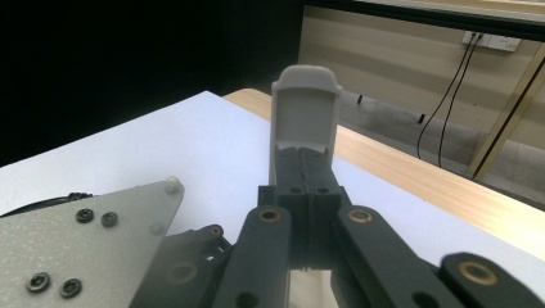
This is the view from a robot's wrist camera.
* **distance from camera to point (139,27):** 27in.
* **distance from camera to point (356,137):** 17in.
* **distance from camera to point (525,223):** 12in.
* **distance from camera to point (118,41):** 26in.
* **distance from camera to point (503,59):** 41in.
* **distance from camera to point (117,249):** 3in.
